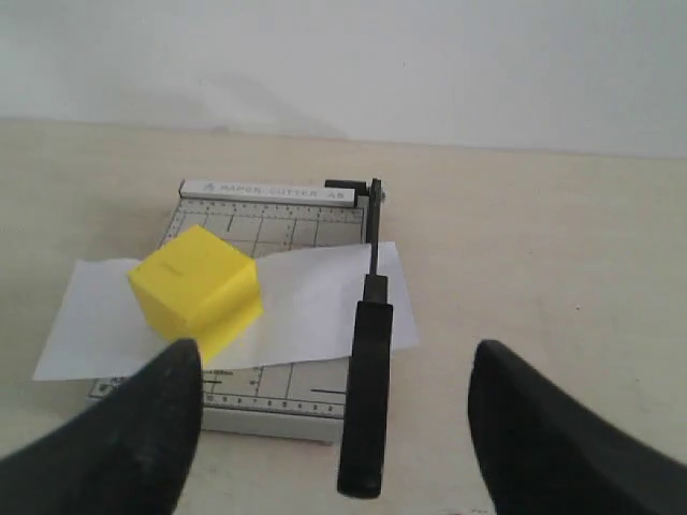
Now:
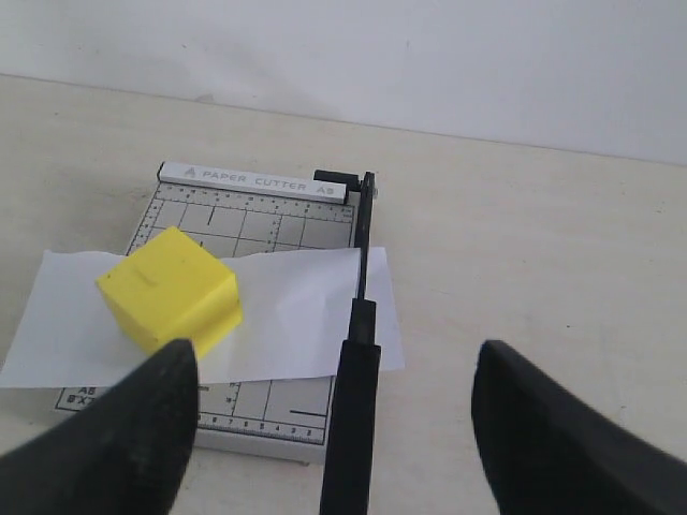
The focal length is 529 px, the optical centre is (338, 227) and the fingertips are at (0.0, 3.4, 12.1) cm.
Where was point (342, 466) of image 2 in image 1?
[358, 417]
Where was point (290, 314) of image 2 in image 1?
[307, 304]
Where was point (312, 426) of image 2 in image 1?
[333, 402]
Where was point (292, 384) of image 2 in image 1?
[312, 366]
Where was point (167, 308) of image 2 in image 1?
[194, 293]
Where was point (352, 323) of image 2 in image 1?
[366, 292]
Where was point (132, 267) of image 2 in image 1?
[160, 260]
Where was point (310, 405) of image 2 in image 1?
[330, 384]
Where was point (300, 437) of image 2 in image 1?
[321, 412]
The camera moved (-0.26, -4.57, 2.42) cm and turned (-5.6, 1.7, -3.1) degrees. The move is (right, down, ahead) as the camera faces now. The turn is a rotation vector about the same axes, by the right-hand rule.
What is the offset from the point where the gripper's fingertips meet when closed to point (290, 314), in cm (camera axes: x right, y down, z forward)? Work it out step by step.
Match in image 1: (307, 304)
Lens distortion: small
With the camera's turn undone = (307, 304) rotated by (5.6, -1.7, 3.1) degrees = (289, 250)
Disparity in y = 250 - 314 = -64 px
Pixels from centre = 250 - 227 = 23 px
Depth = (focal length * move down - pixels from centre * move ahead) / disparity = (529 * (-4.57) - 23 * 2.42) / (-64) = (-2417.53 - 55.66) / (-64) = -2473.19 / (-64) = 38.6 cm
Right of the camera = (x - centre x) * depth / focal length = (290 - 338) * 38.6 / 529 = -3.5 cm
Down from the camera = (y - centre y) * depth / focal length = (314 - 227) * 38.6 / 529 = 6.3 cm
Offset = (right, down, depth) - fingertips = (-3.5, 6.3, 38.6) - (0.0, 3.4, 12.1) = (-3.5, 2.9, 26.5) cm
Between the fingers? no
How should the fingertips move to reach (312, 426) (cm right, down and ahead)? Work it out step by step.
Match in image 1: (333, 402)
Lens distortion: small
With the camera's turn undone = (333, 402) rotated by (5.6, -1.7, 3.1) degrees = (310, 345)
Disparity in y = 345 - 426 = -81 px
Pixels from centre = 345 - 227 = 118 px
Depth = (focal length * move down - pixels from centre * move ahead) / disparity = (529 * (-4.57) - 118 * 2.42) / (-81) = (-2417.53 - 285.56) / (-81) = -2703.09 / (-81) = 33.4 cm
Right of the camera = (x - centre x) * depth / focal length = (312 - 338) * 33.4 / 529 = -1.6 cm
Down from the camera = (y - centre y) * depth / focal length = (426 - 227) * 33.4 / 529 = 12.6 cm
Offset = (right, down, depth) - fingertips = (-1.6, 12.6, 33.4) - (0.0, 3.4, 12.1) = (-1.6, 9.2, 21.3) cm
Between the fingers? no
